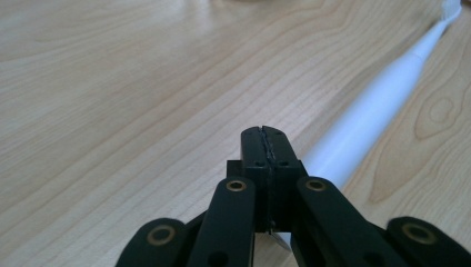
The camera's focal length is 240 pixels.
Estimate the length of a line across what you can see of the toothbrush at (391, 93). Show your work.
True size ≈ 2.5 cm
Endpoints: (375, 79), (403, 104)
Size in pixels = √((403 - 375)² + (104 - 79)²) = 38 px
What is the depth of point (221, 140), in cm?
15.0
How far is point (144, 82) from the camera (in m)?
0.17
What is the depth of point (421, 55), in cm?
18.3
